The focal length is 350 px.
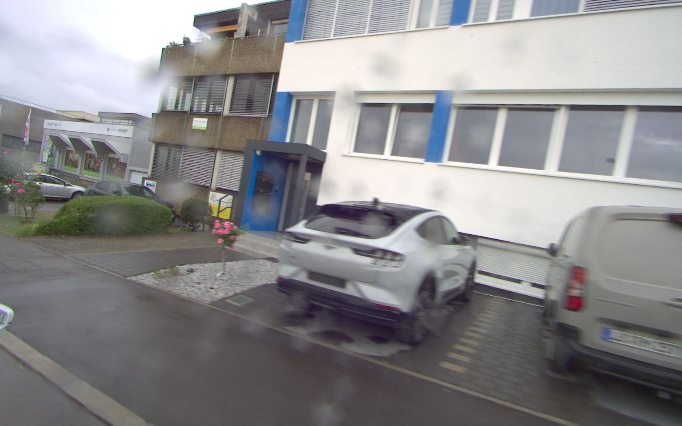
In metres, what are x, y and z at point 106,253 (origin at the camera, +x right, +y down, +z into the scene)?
(-4.93, 0.62, 7.30)

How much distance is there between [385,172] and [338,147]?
1.62m

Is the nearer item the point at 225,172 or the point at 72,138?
the point at 225,172

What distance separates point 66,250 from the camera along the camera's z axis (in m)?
7.19

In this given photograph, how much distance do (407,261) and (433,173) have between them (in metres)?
5.29

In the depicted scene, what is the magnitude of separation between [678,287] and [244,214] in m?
9.28

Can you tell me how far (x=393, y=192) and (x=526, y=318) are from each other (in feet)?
13.4

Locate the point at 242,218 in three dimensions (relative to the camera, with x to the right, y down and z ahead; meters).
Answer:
(-2.90, -0.12, 10.12)

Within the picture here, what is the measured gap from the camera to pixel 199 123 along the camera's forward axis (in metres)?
16.2

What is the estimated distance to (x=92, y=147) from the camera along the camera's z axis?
87.7 ft

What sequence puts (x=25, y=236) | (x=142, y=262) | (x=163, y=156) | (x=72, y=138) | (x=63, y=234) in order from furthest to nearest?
(x=72, y=138)
(x=163, y=156)
(x=63, y=234)
(x=25, y=236)
(x=142, y=262)

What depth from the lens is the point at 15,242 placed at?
24.3ft

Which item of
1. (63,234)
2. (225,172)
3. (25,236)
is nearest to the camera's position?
(25,236)

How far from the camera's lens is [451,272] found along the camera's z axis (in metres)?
5.04

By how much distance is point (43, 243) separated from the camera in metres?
7.72

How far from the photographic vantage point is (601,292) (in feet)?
10.4

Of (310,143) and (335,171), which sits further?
(310,143)

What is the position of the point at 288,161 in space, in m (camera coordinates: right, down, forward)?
(-1.76, -1.90, 11.39)

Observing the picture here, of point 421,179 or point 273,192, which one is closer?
point 421,179

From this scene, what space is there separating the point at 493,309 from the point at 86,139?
3104cm

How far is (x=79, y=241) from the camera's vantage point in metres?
8.28

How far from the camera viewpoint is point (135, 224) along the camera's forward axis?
10.1m

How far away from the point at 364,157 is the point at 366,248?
611 centimetres
